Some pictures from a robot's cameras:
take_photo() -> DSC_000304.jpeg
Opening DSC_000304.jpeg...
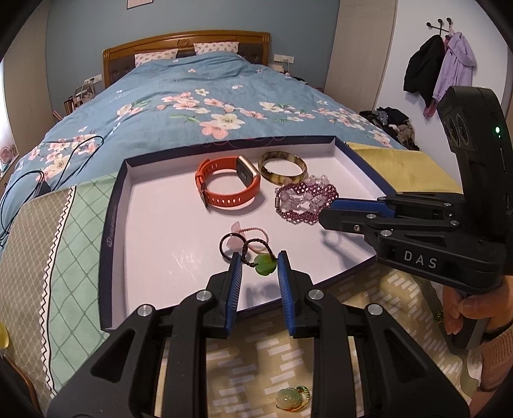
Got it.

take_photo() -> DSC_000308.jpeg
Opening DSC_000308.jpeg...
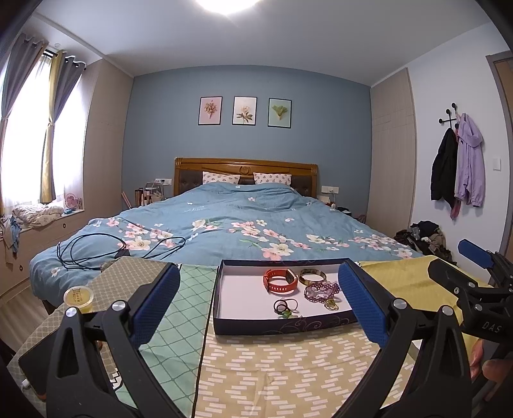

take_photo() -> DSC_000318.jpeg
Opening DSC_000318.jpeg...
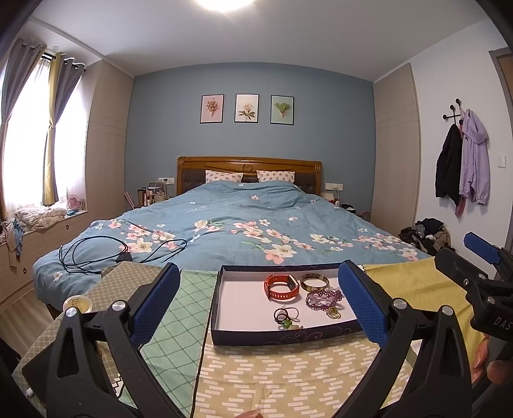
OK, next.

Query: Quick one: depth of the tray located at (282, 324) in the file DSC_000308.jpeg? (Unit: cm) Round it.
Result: 23
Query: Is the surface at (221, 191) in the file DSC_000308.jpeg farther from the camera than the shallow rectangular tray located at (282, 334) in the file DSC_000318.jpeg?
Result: yes
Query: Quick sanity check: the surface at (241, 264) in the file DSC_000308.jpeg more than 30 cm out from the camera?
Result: yes
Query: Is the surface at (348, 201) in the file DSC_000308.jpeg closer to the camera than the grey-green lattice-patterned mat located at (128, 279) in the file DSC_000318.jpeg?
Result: no
